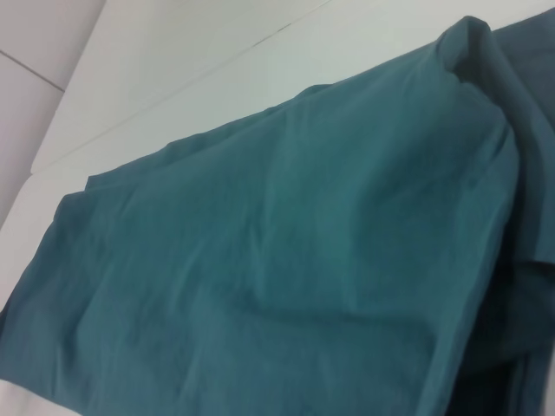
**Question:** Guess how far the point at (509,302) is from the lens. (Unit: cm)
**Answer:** 21.0

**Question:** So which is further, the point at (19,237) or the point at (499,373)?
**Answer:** point at (19,237)

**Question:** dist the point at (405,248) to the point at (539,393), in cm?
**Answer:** 8.3

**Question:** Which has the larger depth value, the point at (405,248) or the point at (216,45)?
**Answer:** point at (216,45)

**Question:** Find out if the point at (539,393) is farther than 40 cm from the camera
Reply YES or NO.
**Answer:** NO

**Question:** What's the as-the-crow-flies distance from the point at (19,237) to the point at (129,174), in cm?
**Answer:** 30.0

